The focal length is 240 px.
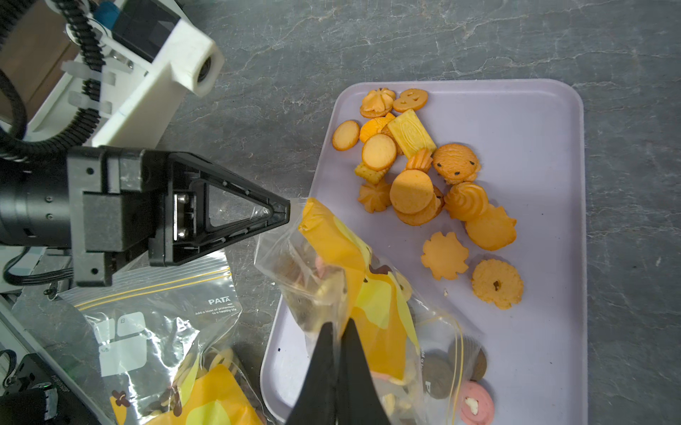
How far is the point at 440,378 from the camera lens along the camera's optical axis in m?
0.212

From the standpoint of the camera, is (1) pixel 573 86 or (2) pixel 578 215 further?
(1) pixel 573 86

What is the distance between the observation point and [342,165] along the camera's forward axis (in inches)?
12.50

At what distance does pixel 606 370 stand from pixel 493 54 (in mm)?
324

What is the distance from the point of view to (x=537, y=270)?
220 millimetres

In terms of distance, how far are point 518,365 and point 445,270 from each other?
0.090m

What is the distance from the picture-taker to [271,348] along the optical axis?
0.875 feet

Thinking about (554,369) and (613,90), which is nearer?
(554,369)

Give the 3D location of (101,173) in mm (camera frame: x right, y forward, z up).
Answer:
(-115, 118, 15)

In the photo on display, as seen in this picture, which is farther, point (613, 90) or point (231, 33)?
point (231, 33)

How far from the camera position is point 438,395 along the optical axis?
0.684 ft

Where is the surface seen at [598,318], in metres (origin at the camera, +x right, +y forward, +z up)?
(0.222, 0.201, -0.089)

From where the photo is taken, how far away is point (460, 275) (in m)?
0.237

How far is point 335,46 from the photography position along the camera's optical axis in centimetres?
39.2

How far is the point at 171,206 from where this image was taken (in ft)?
0.482

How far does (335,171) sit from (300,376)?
22.5cm

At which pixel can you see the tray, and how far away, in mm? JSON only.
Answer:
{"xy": [534, 146], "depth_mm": 253}

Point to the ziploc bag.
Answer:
(313, 279)

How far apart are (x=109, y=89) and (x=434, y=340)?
0.300 metres
